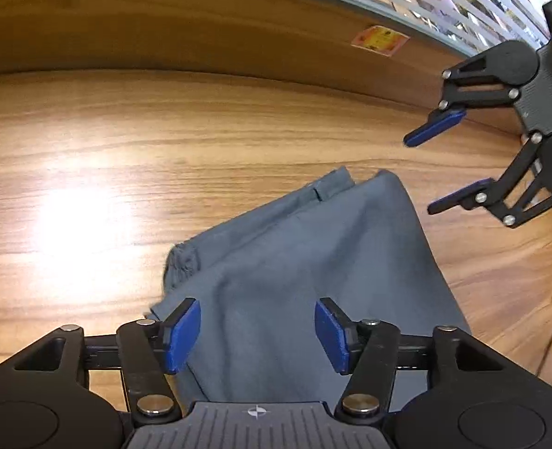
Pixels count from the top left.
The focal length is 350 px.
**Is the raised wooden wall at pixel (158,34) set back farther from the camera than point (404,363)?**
yes

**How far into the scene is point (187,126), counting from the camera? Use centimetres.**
33.4

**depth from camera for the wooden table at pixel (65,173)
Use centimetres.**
26.7

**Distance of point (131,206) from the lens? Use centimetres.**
28.5

